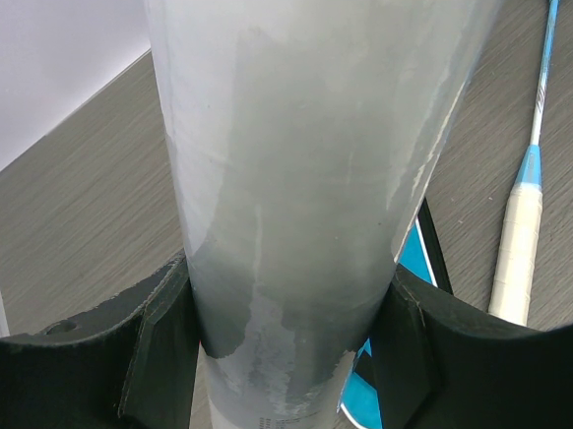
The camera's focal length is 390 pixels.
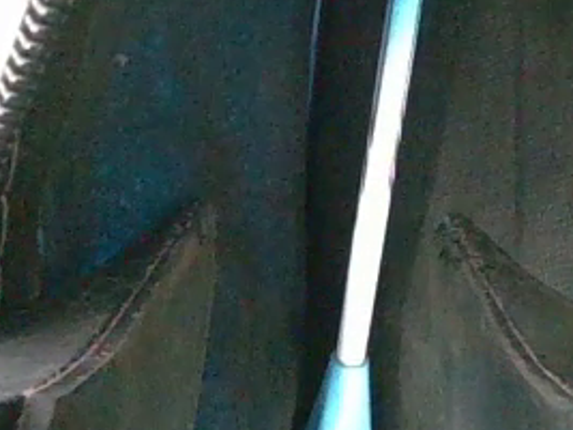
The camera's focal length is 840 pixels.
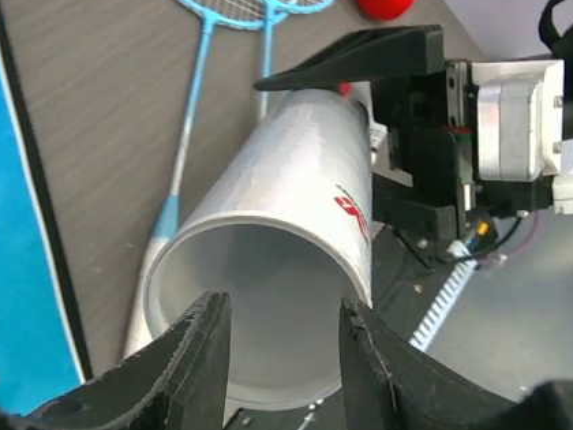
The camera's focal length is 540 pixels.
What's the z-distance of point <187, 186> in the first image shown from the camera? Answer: ~8.0 cm
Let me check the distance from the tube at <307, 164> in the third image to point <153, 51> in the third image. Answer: ~39.6 cm
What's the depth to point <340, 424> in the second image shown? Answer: ~17.0 cm
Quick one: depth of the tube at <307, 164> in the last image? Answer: ~19.2 cm
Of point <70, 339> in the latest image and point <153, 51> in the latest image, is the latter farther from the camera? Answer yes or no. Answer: yes
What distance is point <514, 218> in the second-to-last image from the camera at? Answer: ~17.9 cm
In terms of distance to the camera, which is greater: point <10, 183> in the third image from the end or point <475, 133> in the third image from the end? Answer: point <10, 183> in the third image from the end
